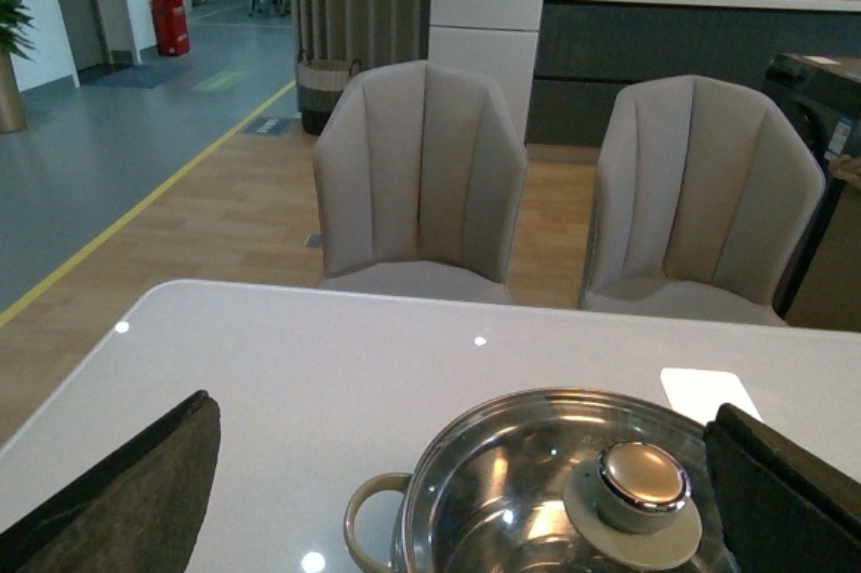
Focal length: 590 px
[request] Could you tell me how far to the left or right the pot seen at (491, 558) is from the fingers, in cm? A rough figure will do.
[reply] 5 to the right
[request] How much reach is still needed along the approach axis to get level with the pot seen at (491, 558), in cm? A rough figure will do. Digits only.
[reply] 18
[request] What's the image-vertical offset of the pot seen at (491, 558) from the gripper's line in the wrist camera, in cm? A rough figure will do.
[reply] 29 down
